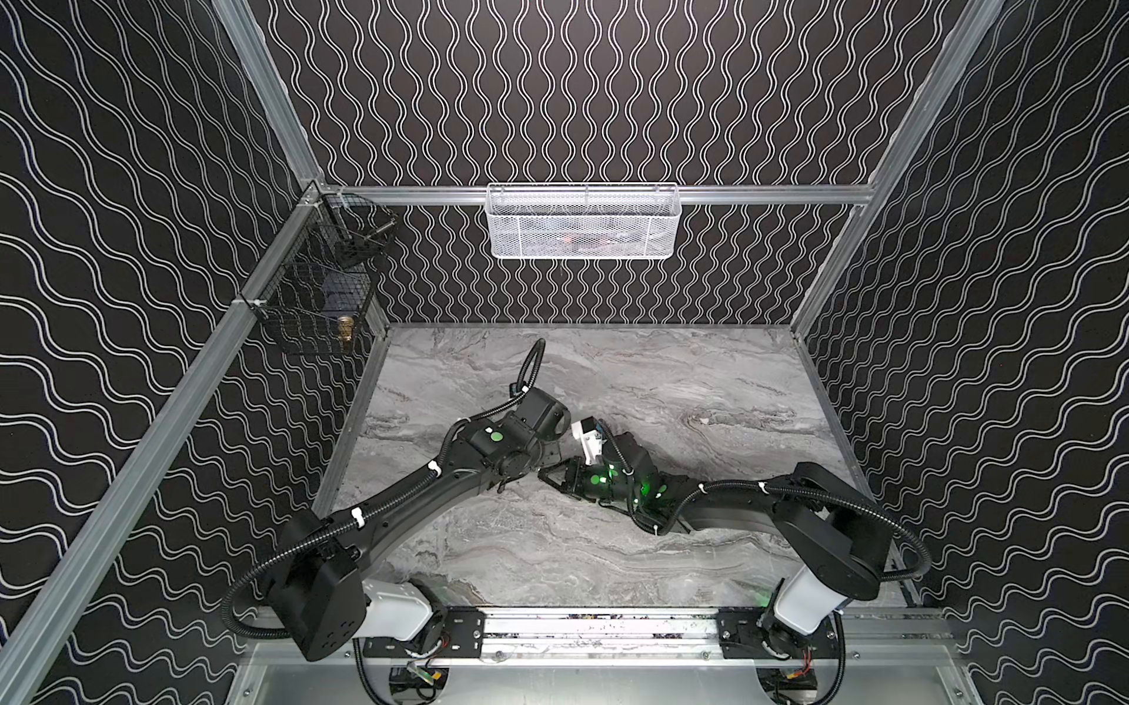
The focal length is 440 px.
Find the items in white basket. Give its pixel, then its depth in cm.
(579, 244), 90.8 cm
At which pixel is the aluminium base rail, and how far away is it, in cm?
(604, 633), 76.9 cm
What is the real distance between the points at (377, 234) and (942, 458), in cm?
115.6
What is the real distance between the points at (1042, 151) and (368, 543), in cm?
99.3
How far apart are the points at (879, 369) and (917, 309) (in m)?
0.150
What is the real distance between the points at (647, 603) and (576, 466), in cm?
29.8
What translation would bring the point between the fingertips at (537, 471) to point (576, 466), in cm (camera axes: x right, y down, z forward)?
7.0, -2.7, -8.3
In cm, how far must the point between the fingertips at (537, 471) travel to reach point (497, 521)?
16.0
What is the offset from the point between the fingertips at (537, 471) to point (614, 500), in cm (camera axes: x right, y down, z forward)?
13.3, 2.6, -9.3
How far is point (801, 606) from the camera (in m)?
0.596
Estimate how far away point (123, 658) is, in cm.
53.9
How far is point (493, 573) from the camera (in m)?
0.826
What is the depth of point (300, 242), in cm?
83.3
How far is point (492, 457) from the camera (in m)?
0.547
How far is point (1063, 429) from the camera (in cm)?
57.5
